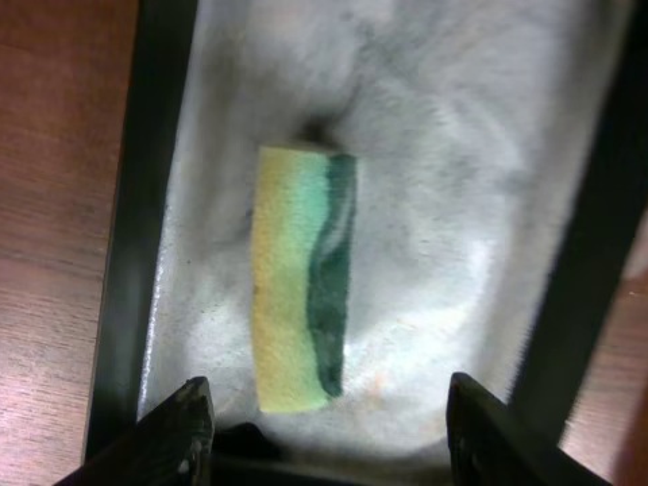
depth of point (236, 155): 18.5 centimeters
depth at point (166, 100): 16.8 centimeters
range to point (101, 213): 19.5 centimeters
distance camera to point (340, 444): 21.4 centimeters
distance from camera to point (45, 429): 21.5 centimeters
